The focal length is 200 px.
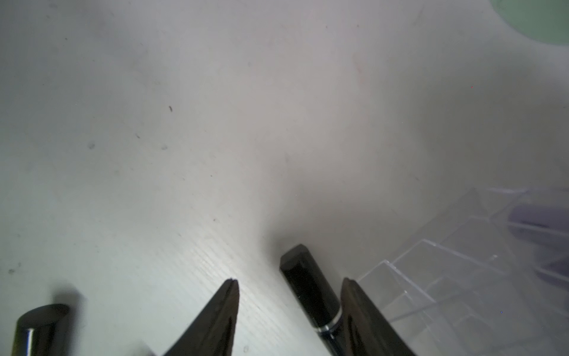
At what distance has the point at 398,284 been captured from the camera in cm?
12.5

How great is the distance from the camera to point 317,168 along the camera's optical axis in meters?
0.125

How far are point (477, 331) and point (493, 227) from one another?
61 mm

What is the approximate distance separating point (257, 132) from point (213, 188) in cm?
4.3

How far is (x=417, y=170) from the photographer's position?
0.126 meters

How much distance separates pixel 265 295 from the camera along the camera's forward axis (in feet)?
0.413

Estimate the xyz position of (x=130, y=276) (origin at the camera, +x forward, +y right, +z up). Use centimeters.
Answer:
(12.4, -9.7, -5.8)

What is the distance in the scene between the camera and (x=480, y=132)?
12.6cm

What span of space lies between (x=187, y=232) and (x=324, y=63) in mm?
131

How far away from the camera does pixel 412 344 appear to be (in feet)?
0.413

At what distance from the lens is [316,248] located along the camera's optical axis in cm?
12.6

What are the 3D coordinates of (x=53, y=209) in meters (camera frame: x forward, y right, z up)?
(0.124, -0.145, -0.019)

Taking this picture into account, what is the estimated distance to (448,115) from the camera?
0.126 meters

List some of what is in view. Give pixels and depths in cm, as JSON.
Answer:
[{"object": "organizer", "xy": [431, 277], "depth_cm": 12.5}]

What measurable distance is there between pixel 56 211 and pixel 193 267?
0.091m
